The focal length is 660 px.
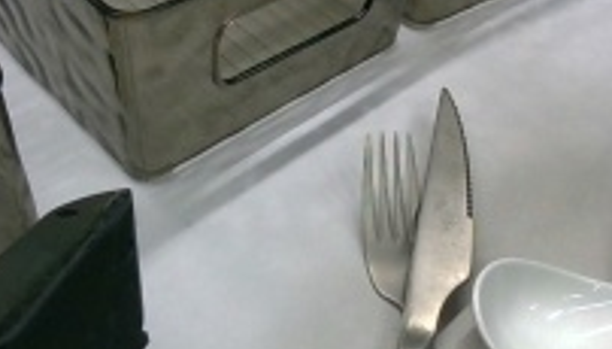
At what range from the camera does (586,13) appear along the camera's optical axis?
361mm

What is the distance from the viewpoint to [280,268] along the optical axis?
0.760 feet

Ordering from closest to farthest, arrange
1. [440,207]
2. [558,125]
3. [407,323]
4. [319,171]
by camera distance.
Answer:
[407,323] → [440,207] → [319,171] → [558,125]

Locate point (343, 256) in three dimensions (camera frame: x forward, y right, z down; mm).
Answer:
(237, 14, 30)

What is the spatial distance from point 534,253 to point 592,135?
0.264 feet

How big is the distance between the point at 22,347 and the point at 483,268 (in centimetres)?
19.7

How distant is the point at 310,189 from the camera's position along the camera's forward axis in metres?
0.257

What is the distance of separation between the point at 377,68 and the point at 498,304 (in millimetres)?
135

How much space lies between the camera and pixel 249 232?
24.1 cm

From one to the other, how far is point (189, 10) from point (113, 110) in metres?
0.048

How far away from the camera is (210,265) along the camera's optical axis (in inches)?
9.05

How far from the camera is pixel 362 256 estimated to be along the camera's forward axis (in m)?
0.238

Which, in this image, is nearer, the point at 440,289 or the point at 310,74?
the point at 440,289

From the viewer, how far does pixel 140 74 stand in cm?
21.3

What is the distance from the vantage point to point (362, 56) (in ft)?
1.001

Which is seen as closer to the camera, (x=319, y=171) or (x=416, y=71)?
(x=319, y=171)

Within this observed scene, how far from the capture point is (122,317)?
92mm

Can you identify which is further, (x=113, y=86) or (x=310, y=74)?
(x=310, y=74)

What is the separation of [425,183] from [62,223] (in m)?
0.180

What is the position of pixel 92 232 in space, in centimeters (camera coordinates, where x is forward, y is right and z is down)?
(8.4, -2.7, 0.7)

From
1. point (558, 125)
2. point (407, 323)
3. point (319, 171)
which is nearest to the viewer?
point (407, 323)

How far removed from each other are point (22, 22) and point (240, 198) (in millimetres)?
107

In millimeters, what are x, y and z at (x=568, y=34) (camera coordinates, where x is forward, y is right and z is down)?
(344, 140, -74)
